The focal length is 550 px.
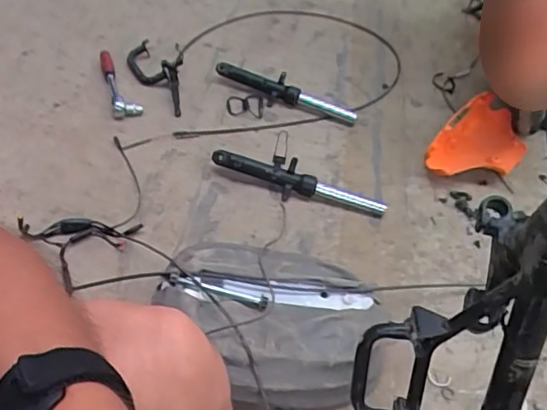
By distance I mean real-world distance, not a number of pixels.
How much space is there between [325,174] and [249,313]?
1.224ft

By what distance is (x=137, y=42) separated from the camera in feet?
4.061

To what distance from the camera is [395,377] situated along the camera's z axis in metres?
0.838

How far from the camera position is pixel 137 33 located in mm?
1250

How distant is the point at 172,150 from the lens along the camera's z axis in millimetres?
1046

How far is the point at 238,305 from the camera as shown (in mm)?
783

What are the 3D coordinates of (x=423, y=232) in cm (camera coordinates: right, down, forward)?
(27.7, 5.1, 101.7)

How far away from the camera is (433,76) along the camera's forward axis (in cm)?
124.4

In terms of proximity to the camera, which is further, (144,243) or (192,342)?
(144,243)

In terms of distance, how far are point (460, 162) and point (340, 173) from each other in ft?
0.843

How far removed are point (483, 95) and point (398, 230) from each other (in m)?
0.368

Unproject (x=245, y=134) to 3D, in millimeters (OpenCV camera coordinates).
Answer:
(-54, -137, 1067)

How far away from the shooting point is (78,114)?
1.095 m

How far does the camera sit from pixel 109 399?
25.8 cm

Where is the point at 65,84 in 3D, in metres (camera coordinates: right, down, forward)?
(-0.431, -0.250, 1.135)

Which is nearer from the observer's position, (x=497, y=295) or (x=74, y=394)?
(x=74, y=394)

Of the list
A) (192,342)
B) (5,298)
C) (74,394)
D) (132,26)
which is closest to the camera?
(74,394)

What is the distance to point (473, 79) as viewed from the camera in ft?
4.396

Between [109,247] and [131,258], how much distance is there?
1.83 inches

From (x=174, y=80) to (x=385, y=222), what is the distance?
1.680ft

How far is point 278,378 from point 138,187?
0.431 meters

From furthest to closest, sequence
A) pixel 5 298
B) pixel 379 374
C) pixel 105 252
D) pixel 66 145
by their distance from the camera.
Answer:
pixel 66 145
pixel 105 252
pixel 379 374
pixel 5 298

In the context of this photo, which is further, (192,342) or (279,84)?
(279,84)
